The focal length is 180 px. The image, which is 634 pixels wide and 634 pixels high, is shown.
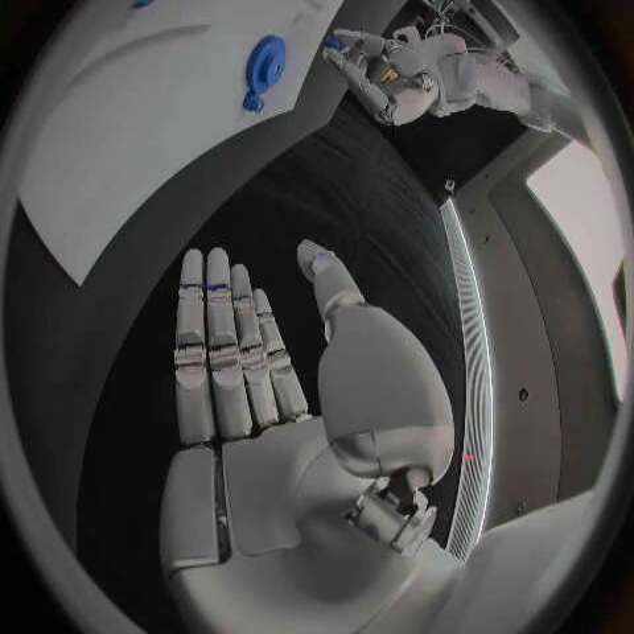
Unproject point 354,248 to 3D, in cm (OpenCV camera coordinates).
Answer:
(21.3, -27.3, 85.6)

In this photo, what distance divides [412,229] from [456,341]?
916 mm

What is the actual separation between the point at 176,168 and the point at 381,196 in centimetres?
141.5

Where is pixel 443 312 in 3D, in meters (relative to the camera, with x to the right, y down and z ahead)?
(1.115, -0.027, 1.272)

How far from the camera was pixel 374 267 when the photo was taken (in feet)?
2.96

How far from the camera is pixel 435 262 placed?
1.47 metres

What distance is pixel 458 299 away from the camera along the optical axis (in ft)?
5.44

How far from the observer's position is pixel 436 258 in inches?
60.08

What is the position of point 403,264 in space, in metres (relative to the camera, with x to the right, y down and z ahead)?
(0.615, -0.279, 1.086)

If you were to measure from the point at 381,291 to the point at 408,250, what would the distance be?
1.859ft

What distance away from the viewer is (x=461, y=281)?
1.74 meters

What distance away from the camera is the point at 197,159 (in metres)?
0.14

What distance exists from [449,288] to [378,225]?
116.2cm

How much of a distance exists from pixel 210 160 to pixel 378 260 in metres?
0.93

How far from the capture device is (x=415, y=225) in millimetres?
1434

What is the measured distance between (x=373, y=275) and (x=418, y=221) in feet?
3.81

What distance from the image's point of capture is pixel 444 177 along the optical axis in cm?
211.1

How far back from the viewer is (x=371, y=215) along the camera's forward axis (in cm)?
103.4
